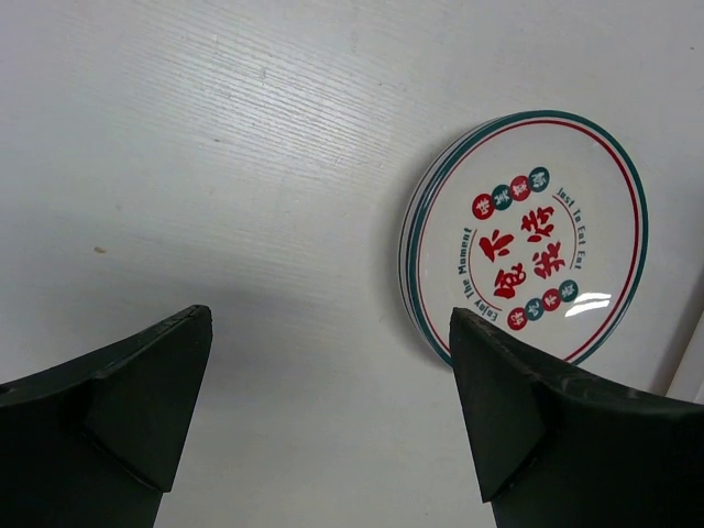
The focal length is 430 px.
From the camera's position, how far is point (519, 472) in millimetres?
89

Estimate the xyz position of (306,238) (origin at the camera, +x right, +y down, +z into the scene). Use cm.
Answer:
(-2.6, -2.1, 30.2)

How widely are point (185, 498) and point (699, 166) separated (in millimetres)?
510

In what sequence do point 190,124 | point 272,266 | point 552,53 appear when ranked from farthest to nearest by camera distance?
point 552,53, point 272,266, point 190,124

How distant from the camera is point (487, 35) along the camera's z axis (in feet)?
1.01

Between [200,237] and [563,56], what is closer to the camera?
[200,237]

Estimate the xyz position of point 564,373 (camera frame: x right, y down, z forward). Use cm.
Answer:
(4.5, 2.1, 8.7)

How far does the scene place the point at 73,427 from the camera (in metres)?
0.08

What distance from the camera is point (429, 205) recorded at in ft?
0.91

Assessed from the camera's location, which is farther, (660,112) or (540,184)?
(660,112)

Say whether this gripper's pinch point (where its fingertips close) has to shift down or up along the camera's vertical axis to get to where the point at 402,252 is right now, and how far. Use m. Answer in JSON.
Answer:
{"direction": "up", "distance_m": 0.027}

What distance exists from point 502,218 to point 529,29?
14.1cm

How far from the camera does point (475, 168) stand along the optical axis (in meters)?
0.29

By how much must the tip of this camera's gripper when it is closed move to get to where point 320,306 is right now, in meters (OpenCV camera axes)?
(-0.011, 0.011, 0.165)

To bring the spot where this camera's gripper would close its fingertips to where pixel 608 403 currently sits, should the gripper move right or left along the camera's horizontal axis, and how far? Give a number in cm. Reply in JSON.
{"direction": "right", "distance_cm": 4.8}

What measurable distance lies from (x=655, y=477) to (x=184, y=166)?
27.5 centimetres

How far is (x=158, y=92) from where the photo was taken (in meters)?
0.26

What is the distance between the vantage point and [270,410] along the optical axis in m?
0.32

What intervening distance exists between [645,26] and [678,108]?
0.07 m

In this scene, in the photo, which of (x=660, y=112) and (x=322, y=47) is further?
(x=660, y=112)

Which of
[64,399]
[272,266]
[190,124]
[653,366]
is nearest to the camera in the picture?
[64,399]

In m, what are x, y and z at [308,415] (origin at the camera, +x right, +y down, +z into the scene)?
(-0.027, 0.112, 0.329)

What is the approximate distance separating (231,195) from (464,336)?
0.662 ft

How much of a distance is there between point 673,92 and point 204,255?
400 mm

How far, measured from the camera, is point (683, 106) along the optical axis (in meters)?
0.36

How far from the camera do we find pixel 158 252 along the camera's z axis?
10.98 inches

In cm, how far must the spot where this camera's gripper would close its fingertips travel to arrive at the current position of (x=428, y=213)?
15.3
